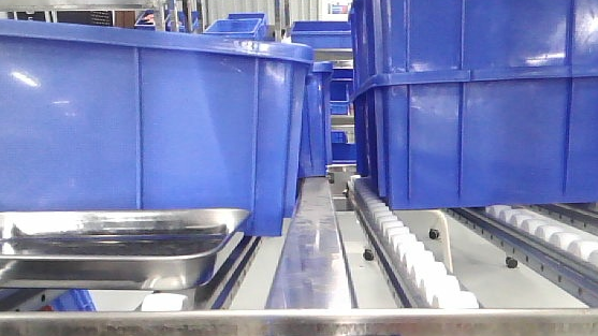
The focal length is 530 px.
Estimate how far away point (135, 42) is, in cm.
44.5
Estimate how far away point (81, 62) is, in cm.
44.8
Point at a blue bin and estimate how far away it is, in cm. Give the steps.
Location: (133, 129)
Opposite edges: (133, 208), (148, 32)
Span in the image = √((148 - 133)² + (208 - 32)²) = 177 px
Real span ≈ 15.1 cm
Distance from the camera = focal length · real span / span in the image = 530 · 15.1 / 177 = 45.2 cm
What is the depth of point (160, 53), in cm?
45.1
